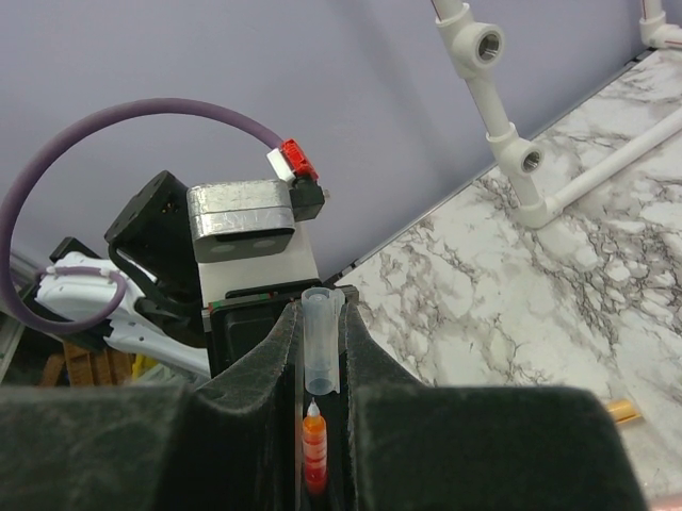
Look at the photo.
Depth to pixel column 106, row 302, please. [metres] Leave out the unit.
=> 0.386
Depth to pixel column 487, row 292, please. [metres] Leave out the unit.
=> 0.575
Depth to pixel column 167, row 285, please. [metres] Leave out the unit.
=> 0.280
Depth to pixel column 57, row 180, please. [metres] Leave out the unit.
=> 0.577
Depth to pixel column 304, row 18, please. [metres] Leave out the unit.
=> 0.556
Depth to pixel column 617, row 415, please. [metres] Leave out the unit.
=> 0.392
